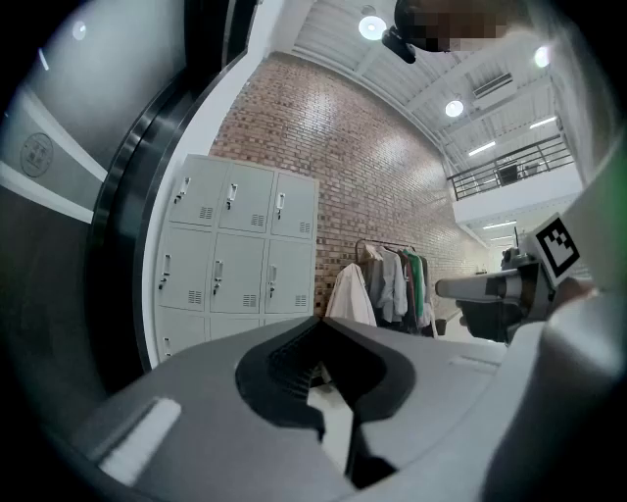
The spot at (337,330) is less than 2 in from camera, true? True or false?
false

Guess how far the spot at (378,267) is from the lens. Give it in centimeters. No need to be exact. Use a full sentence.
From the viewpoint of this photo, the spot at (378,267) is 102 cm away.

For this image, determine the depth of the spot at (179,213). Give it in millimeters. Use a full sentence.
The distance from the camera to the spot at (179,213) is 597 mm.

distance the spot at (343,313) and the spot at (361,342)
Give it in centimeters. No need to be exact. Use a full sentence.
In the real scene, the spot at (343,313) and the spot at (361,342) are separated by 90 cm, point to point.

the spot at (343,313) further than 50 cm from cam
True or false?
true

